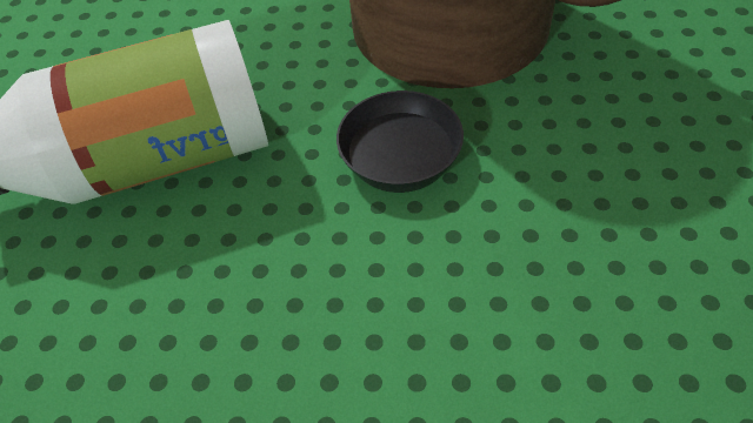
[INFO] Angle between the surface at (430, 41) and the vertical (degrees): 0
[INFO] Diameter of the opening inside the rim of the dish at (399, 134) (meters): 0.05
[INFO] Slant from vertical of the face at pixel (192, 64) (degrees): 69
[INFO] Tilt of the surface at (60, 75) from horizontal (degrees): 5
